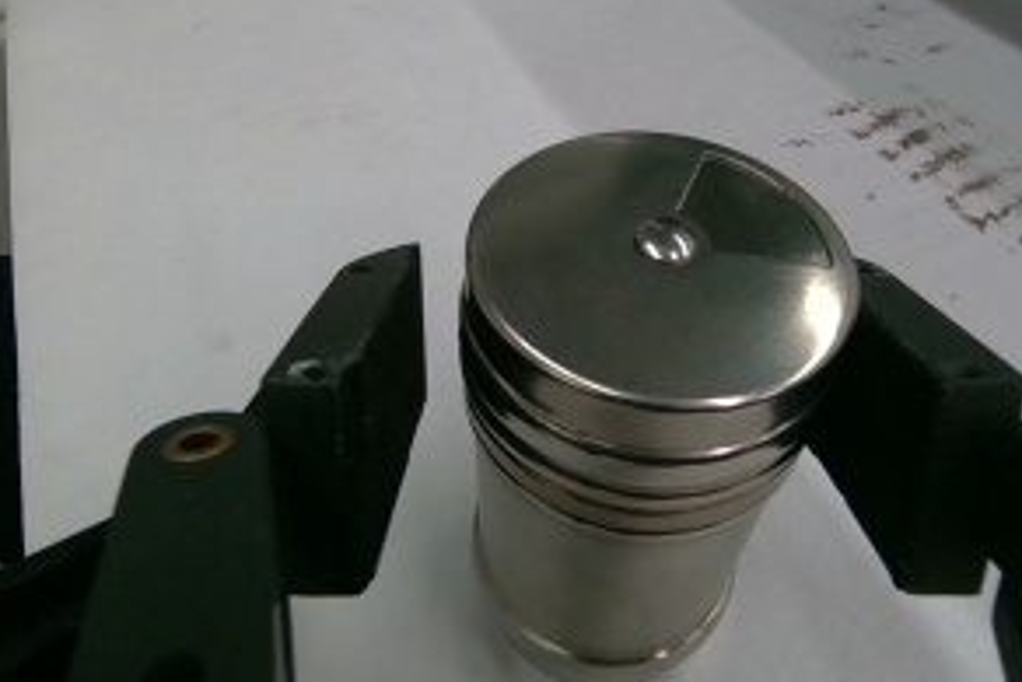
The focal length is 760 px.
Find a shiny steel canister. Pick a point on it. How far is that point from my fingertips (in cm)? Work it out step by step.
Where the fingertips would meet: at (595, 304), depth ≈ 11.2 cm
Shiny steel canister: at (656, 313), depth ≈ 7.2 cm
Ahead = object depth - fingertip depth = 7.2 - 11.2 = -4.0 cm
Right of the fingertips ≈ 0.3 cm
Down from the fingertips ≈ -0.2 cm
Distance = sqrt(ahead^2 + right^2 + down^2) = sqrt((-4.0)^2 + 0.3^2 + (-0.2)^2) = 4.0 cm
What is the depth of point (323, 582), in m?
0.07
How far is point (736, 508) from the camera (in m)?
0.08
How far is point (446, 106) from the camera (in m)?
0.23
